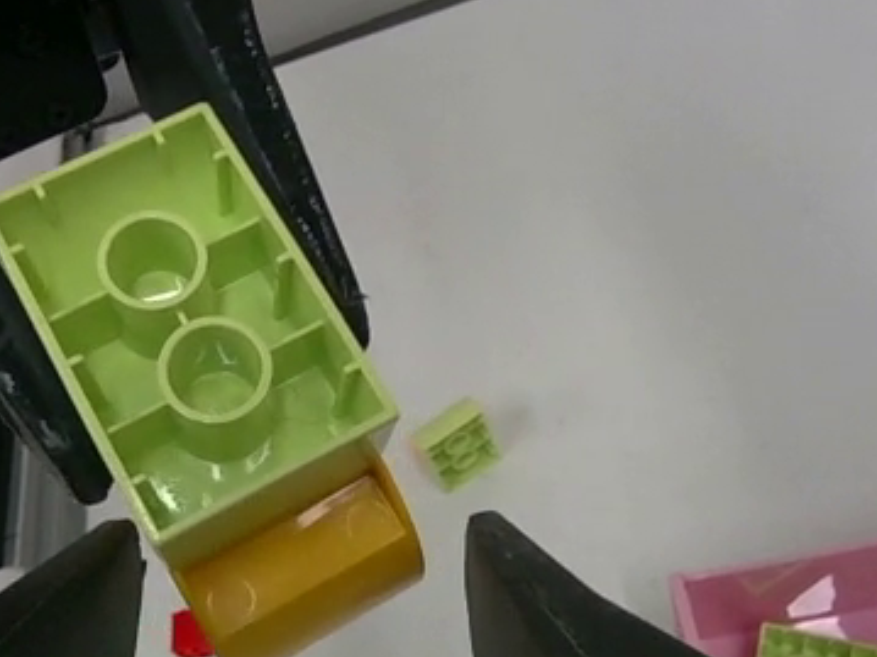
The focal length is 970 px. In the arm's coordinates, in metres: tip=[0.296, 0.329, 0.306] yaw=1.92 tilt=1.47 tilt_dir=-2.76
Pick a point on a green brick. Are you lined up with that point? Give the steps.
Green brick: at (225, 392)
Going straight down, the gripper lands at: (303, 537)
Offset right in the picture: about 0.002 m
Offset up in the picture: about 0.002 m
Picture right, in the arm's axes = (cos(yaw), sin(yaw)) = (cos(1.92), sin(1.92)) = (-0.342, 0.940)
Picture up, in the arm's axes = (-sin(yaw), cos(yaw)) = (-0.940, -0.342)
Move = offset right * picture right + offset up * picture up = 0.002 * (-0.342, 0.940) + 0.002 * (-0.940, -0.342) = (-0.003, 0.001) m
Target = tip + move = (0.296, 0.329) + (-0.003, 0.001) = (0.293, 0.330) m
Distance to move = sqrt((-0.003)^2 + 0.001^2) = 0.003 m
Lined up (within 0.02 m)? 0.003 < 0.02, so yes
